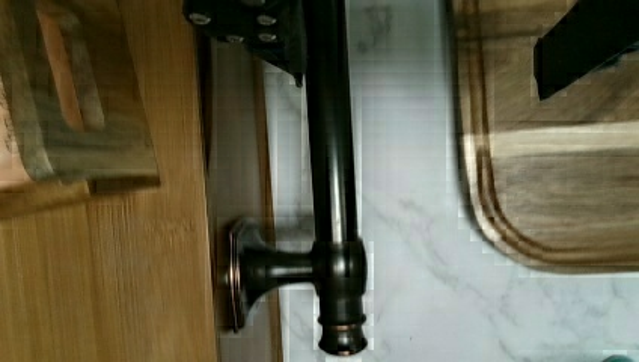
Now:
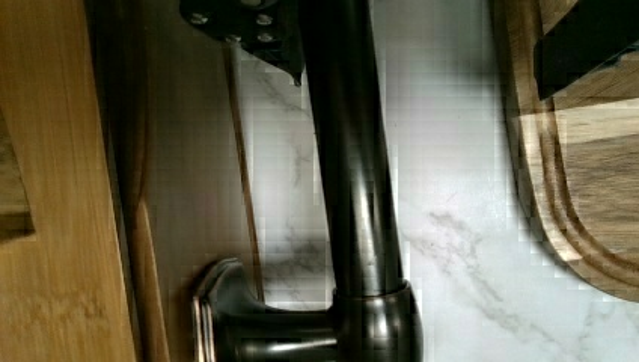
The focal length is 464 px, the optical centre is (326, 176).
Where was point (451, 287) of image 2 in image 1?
[410, 254]
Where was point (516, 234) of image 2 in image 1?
[458, 219]
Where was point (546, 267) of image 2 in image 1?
[479, 244]
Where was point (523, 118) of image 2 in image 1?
[465, 138]
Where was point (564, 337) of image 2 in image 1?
[490, 295]
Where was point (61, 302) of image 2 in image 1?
[171, 223]
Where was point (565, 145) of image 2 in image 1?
[495, 159]
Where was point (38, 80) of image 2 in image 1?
[168, 107]
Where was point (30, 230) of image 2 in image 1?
[158, 183]
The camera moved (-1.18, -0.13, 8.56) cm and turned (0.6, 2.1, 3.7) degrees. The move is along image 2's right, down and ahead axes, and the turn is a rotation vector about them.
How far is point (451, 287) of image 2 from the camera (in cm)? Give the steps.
In image 1: (410, 254)
Lens distortion: small
Without the rotation = (410, 254) rotated by (-0.6, -2.1, -3.7) degrees = (398, 253)
Disparity in x = 398 - 451 = -53 px
Pixels from centre = 398 - 326 = 72 px
Depth = (focal length × move right - pixels from centre × move ahead) / disparity = (464 × (-1.18) - 72 × 8.56) / (-53) = (-547.52 - 616.32) / (-53) = -1163.84 / (-53) = 22.0 cm
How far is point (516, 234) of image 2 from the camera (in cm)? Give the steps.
In image 1: (458, 219)
Lens distortion: small
Without the rotation = (458, 219) rotated by (-0.6, -2.1, -3.7) degrees = (443, 215)
Disparity in x = 443 - 516 = -73 px
Pixels from centre = 443 - 326 = 117 px
Depth = (focal length × move right - pixels from centre × move ahead) / disparity = (464 × (-1.18) - 117 × 8.56) / (-73) = (-547.52 - 1001.52) / (-73) = -1549.04 / (-73) = 21.2 cm
